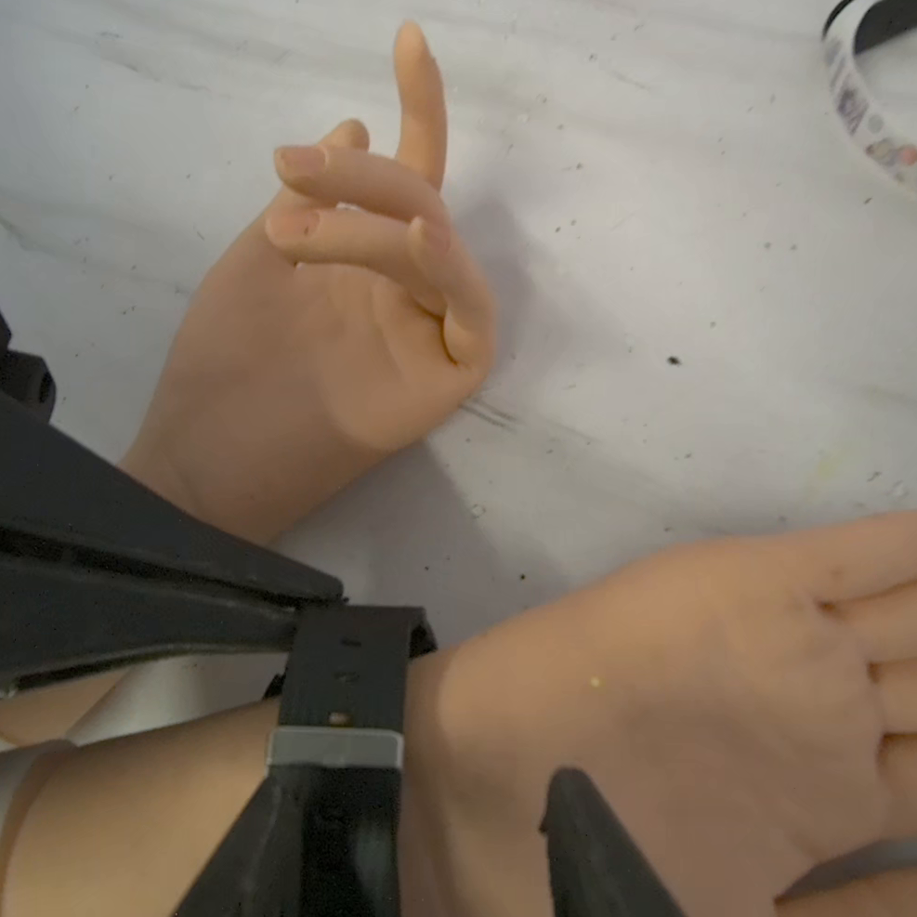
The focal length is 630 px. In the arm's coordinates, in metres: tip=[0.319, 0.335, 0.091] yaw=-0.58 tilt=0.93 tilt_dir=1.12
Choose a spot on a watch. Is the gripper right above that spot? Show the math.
Watch: at (345, 676)
Where the gripper would land: (435, 806)
Error right in the picture ≈ -0.013 m
Error up in the picture ≈ 0.019 m
Picture right, in the arm's axes = (cos(yaw), sin(yaw)) = (cos(-0.58), sin(-0.58)) = (0.836, -0.548)
Picture up, in the arm's axes = (-sin(yaw), cos(yaw)) = (0.548, 0.836)
Move = error right · picture right + error up · picture up = -0.013 · (0.836, -0.548) + 0.019 · (0.548, 0.836) = (0.000, 0.023) m
New position = tip + move = (0.319, 0.335) + (0.000, 0.023) = (0.319, 0.358) m
Distance to move = √(0.000² + 0.023²) = 0.023 m
Lined up (within 0.02 m)? 0.023 ≥ 0.02, so no
